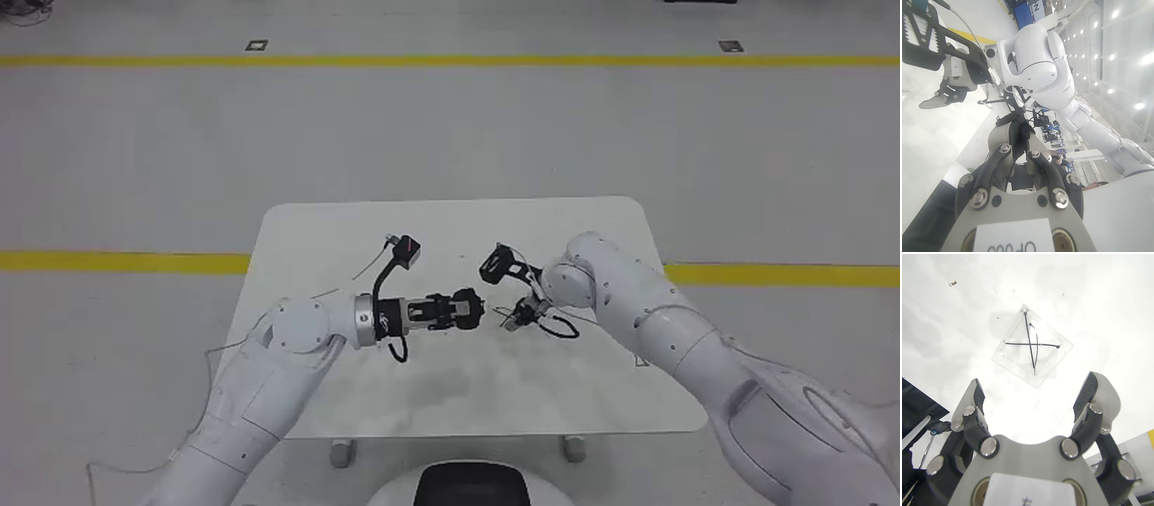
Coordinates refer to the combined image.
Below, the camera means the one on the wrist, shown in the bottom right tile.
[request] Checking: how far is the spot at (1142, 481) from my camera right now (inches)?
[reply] Depth: 65.3 inches.
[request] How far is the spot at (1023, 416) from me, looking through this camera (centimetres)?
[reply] 27.3 centimetres, roughly.
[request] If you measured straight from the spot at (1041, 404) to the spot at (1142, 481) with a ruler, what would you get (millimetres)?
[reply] I'd say 2637 millimetres.
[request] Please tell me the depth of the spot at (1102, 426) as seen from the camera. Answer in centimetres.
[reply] It's roughly 6.9 centimetres from the lens.
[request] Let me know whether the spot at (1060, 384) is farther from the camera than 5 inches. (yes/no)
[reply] yes
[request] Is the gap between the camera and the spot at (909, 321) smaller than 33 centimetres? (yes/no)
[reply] yes
